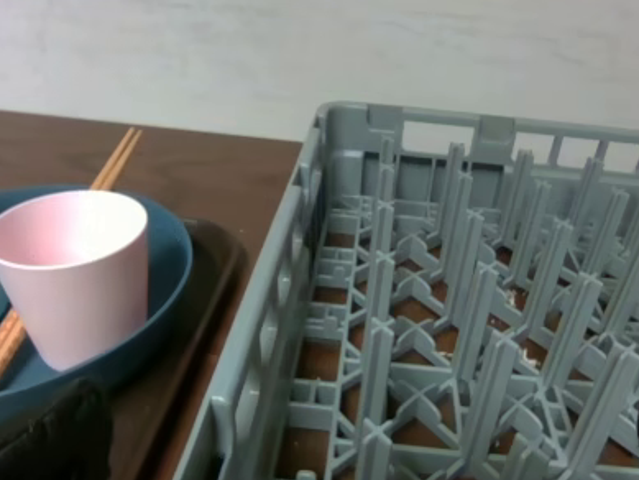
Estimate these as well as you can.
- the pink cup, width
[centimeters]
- The pink cup: about 7.0 cm.
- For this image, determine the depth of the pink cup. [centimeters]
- Around 30.6 cm.
